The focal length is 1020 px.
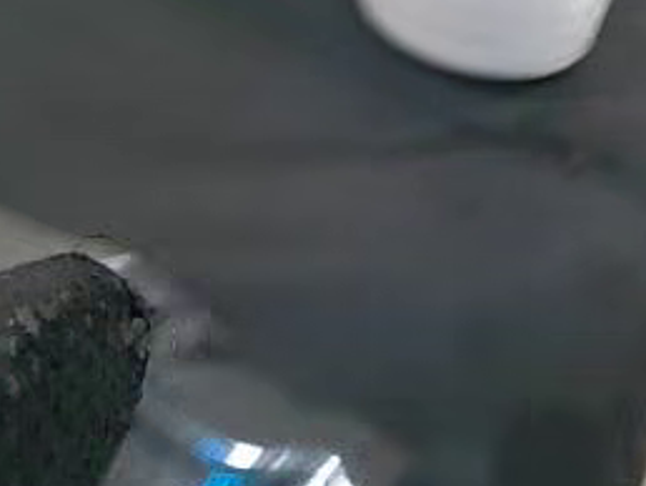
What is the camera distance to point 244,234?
19.4cm

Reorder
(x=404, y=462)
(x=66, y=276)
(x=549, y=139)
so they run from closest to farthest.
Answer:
(x=66, y=276), (x=404, y=462), (x=549, y=139)

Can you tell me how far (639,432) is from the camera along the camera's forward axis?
0.565 feet

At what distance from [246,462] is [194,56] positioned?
108 mm

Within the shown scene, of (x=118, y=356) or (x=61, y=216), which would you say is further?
(x=61, y=216)

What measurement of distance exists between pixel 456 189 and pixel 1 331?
0.472 feet

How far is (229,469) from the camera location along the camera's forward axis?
15.5 cm

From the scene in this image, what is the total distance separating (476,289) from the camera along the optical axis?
0.193m

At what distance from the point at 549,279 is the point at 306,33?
0.088 m

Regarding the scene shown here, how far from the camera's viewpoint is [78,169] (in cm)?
19.9

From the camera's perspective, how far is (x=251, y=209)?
0.653 feet

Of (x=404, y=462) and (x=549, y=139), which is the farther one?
(x=549, y=139)

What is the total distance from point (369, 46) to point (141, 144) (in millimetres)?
66

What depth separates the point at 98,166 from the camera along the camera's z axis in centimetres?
20.0

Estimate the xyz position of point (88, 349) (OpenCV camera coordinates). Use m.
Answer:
(-0.020, 0.009, 0.092)

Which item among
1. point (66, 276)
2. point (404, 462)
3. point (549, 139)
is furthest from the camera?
point (549, 139)

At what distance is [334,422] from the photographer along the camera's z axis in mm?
166

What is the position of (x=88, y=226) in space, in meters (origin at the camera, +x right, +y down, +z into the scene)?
(-0.042, -0.003, 0.187)

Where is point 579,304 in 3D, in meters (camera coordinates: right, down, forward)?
(0.049, 0.012, 0.194)

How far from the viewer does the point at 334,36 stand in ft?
0.806

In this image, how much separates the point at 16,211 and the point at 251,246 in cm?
4.3

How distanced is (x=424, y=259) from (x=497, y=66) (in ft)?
0.188

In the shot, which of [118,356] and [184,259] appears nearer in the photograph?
[118,356]
